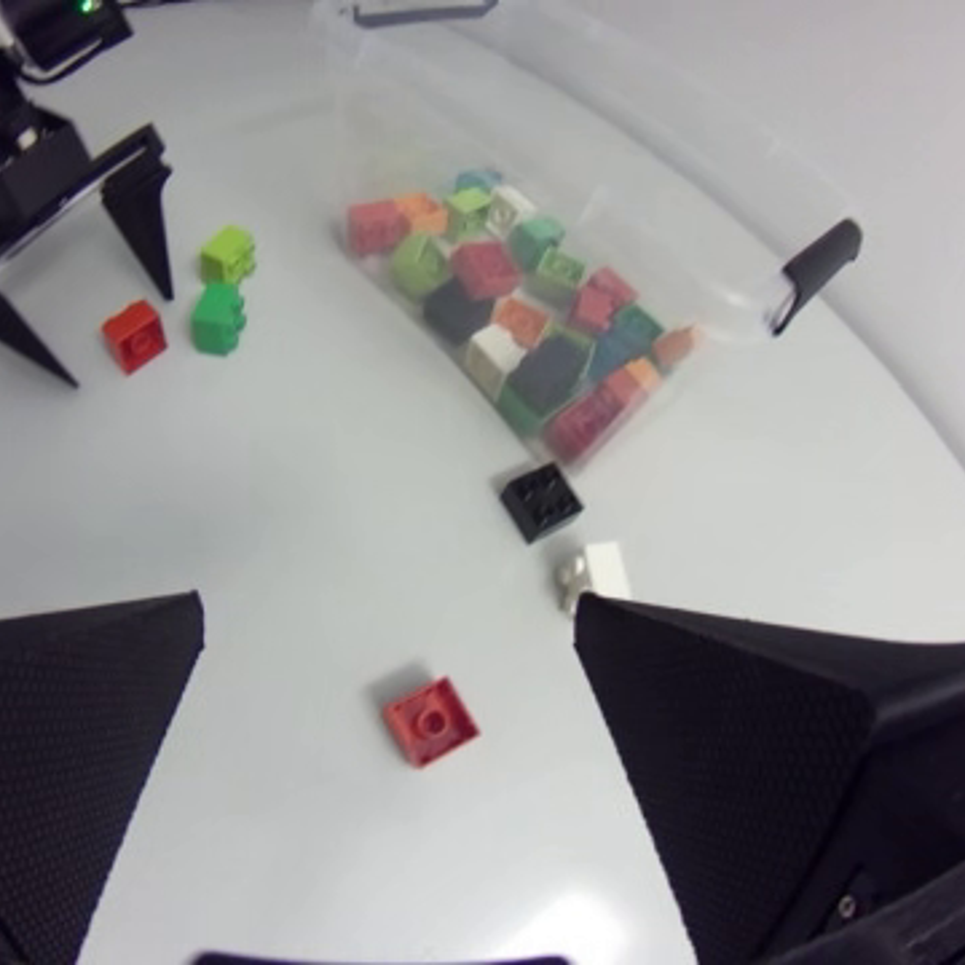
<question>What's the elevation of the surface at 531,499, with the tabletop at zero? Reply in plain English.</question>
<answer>The surface at 531,499 is 0.019m above the tabletop.</answer>
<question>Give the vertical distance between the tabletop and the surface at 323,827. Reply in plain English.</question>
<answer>The surface at 323,827 is 0.000m above the tabletop.</answer>
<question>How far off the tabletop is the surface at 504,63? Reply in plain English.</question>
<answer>The surface at 504,63 is 0.121m above the tabletop.</answer>
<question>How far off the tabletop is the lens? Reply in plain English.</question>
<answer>The camera is 0.289m above the tabletop.</answer>
